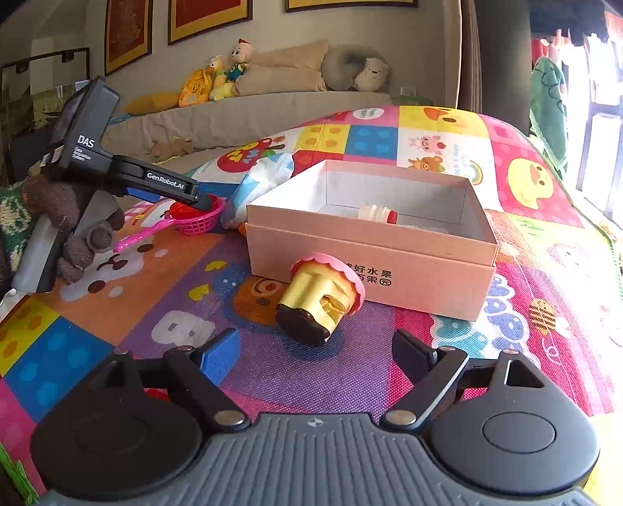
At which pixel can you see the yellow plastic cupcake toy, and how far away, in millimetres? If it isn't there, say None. (321, 297), 174 millimeters
